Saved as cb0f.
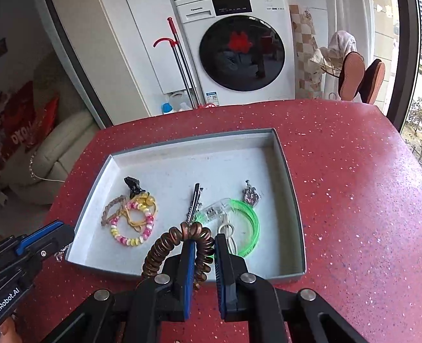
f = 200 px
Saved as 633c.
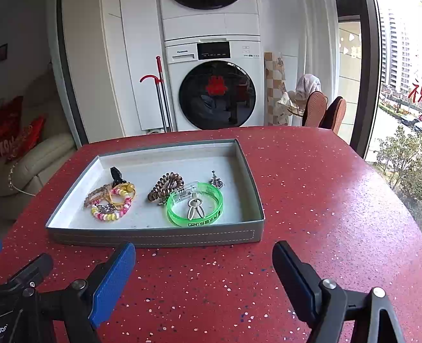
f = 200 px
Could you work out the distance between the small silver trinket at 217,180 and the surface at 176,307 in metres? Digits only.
0.196
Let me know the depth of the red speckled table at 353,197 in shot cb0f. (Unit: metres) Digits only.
0.217
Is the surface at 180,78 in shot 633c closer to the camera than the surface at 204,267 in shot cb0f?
no
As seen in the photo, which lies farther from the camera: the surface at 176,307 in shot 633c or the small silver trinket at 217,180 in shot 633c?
small silver trinket at 217,180 in shot 633c
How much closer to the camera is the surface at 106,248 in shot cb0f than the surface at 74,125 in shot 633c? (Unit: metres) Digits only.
0.763
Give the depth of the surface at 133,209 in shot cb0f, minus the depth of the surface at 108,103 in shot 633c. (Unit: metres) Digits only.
-0.687
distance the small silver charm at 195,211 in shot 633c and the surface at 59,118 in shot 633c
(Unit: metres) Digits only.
1.447
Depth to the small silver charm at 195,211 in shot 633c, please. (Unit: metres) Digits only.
0.242
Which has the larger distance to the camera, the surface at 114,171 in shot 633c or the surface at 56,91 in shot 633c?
surface at 56,91 in shot 633c
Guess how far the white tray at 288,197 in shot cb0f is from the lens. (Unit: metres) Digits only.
0.217
